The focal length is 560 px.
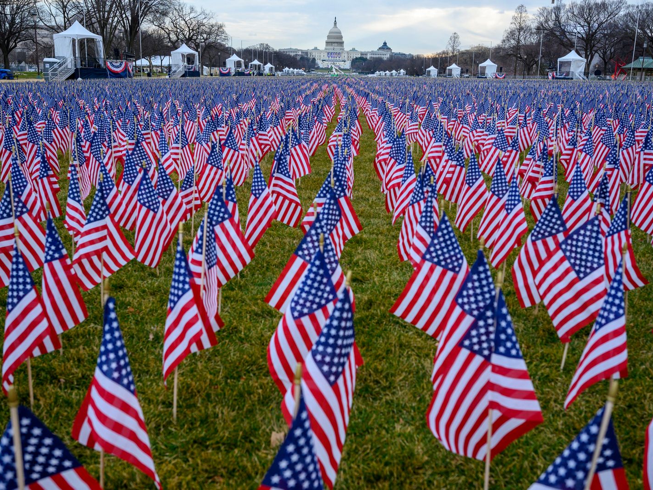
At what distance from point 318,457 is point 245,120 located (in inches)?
590

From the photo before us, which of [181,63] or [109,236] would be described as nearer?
[109,236]

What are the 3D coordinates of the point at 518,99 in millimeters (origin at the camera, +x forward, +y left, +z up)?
(25621, -8813, 6689)

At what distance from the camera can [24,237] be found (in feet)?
20.9

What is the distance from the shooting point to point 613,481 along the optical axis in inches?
91.0

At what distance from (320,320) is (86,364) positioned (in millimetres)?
2544

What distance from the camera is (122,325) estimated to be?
19.5 ft

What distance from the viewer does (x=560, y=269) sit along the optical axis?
5.07 metres

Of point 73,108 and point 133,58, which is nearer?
point 73,108

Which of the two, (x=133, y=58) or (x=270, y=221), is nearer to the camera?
(x=270, y=221)

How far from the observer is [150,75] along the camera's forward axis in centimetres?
6788

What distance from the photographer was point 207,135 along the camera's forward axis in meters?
14.1

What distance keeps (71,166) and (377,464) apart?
18.3ft

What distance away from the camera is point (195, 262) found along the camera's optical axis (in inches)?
216

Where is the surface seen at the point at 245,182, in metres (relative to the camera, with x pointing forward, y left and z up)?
(12.99, 1.88, 1.45)

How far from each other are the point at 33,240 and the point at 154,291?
148cm

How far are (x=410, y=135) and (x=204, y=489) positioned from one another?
1465 centimetres

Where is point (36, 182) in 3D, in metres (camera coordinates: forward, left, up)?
(8.98, 4.66, 1.01)

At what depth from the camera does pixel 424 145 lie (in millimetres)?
14655

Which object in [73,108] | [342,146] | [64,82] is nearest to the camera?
[342,146]

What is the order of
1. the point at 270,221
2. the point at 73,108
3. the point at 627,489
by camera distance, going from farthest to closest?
1. the point at 73,108
2. the point at 270,221
3. the point at 627,489

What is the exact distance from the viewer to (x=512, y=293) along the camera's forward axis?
703 centimetres

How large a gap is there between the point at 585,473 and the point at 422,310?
2.57 meters
